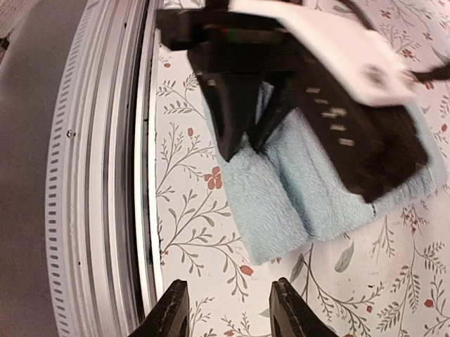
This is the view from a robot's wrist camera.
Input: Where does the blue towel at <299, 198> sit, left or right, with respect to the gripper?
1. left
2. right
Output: 2
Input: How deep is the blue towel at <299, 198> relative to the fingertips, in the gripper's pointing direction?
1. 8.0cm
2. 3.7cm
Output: 1
